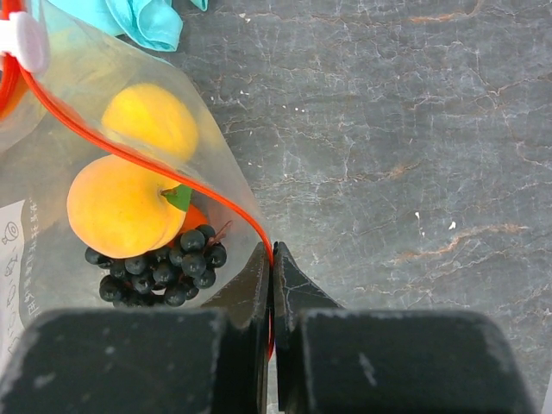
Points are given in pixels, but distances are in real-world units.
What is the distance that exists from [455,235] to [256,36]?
0.320 metres

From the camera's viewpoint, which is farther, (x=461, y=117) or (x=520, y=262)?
(x=520, y=262)

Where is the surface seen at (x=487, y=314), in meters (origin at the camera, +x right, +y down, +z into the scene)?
(0.263, 0.132, 0.414)

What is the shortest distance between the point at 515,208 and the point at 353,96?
244mm

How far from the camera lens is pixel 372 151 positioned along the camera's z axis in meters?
0.377

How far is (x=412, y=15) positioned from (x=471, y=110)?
0.128 m

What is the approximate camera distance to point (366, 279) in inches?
15.34

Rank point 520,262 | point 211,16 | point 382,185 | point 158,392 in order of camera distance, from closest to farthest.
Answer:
1. point 158,392
2. point 211,16
3. point 382,185
4. point 520,262

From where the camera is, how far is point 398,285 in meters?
0.396

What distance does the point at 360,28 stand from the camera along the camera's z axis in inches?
14.33

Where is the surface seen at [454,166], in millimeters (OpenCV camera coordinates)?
(210, -49, 392)

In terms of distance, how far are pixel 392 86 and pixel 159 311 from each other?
39.6 centimetres

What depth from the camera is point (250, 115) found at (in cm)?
35.7

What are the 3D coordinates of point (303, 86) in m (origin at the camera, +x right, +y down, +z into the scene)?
(0.029, -0.131, 0.362)

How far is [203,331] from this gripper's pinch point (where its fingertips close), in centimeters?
11.6

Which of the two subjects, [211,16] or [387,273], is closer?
[211,16]

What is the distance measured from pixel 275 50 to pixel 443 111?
203mm

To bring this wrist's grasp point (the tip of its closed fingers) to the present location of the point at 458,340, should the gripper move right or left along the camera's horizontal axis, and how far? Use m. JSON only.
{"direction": "right", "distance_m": 0.020}

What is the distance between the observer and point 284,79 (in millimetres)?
358

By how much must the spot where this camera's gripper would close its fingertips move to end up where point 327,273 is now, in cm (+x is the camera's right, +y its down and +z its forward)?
(6.0, 5.8, 23.4)

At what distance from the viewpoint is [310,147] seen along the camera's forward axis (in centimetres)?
36.8

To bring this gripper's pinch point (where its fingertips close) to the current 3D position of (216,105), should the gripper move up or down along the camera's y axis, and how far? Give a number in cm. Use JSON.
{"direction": "up", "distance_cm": 12.4}

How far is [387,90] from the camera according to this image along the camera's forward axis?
37.4 centimetres

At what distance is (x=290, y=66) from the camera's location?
14.10 inches

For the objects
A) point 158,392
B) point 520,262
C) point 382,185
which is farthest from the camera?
point 520,262

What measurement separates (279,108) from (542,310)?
0.416m
